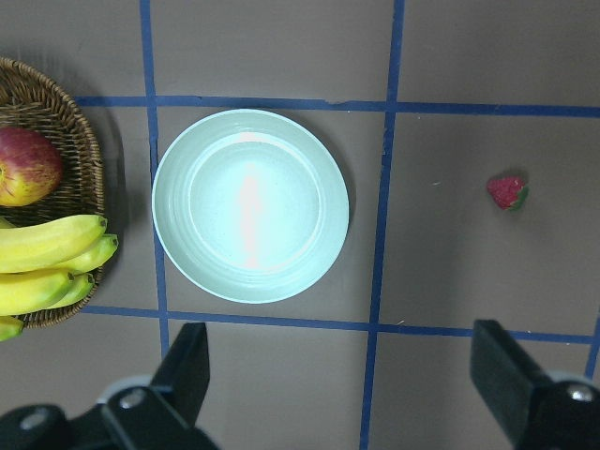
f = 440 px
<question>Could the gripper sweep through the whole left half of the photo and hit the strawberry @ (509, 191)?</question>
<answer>No.</answer>
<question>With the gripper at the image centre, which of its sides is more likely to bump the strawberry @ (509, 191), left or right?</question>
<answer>Right.</answer>
